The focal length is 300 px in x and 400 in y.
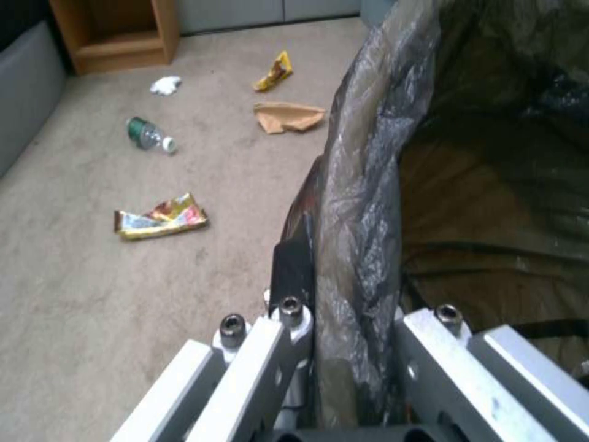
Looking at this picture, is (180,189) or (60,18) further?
(60,18)

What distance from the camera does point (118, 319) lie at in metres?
0.54

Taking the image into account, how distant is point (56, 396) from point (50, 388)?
1.9 centimetres

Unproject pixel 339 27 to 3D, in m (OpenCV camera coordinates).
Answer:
(0.242, -0.765, 1.546)

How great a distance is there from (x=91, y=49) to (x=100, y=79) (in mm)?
176

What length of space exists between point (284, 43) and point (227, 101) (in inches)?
20.31

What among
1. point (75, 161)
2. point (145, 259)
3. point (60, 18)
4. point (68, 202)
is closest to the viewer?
point (145, 259)

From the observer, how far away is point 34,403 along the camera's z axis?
17.65 inches

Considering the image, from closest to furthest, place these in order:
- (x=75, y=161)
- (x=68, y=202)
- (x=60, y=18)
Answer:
(x=68, y=202)
(x=75, y=161)
(x=60, y=18)

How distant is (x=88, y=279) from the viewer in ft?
1.94

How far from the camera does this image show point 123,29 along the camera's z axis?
58.37 inches

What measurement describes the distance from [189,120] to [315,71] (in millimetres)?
524

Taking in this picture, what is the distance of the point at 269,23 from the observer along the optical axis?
1.61 meters

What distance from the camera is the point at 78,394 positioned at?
1.493 feet

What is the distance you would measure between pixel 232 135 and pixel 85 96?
0.65 m

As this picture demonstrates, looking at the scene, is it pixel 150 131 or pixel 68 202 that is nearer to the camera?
pixel 68 202

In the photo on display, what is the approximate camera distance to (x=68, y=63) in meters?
1.29

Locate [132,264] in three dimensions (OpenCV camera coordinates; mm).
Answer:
(-327, 62, 610)

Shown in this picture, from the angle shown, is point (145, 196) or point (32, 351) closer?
point (32, 351)

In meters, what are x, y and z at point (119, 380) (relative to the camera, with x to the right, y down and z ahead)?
(-0.272, 0.184, 0.468)

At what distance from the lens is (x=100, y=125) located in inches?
38.52

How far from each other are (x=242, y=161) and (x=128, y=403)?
515 mm

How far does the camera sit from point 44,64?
1.04 m
